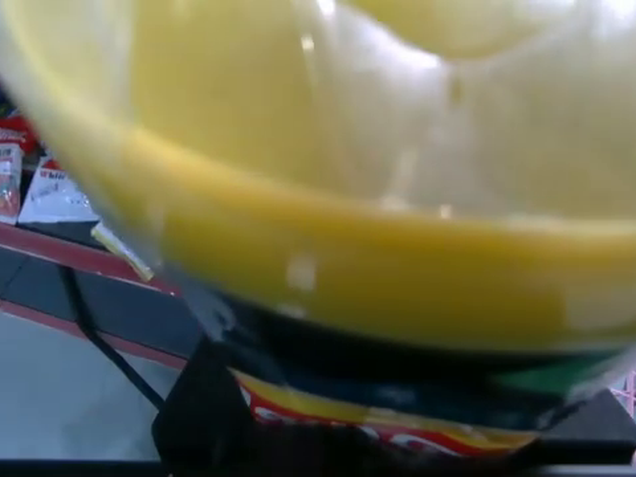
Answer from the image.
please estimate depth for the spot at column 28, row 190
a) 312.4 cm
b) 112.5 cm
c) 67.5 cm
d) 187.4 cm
c
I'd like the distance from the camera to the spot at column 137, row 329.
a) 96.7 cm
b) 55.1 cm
a
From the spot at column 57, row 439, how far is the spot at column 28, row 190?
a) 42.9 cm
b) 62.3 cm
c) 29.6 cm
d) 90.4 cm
b
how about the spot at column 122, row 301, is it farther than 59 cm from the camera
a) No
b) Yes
b
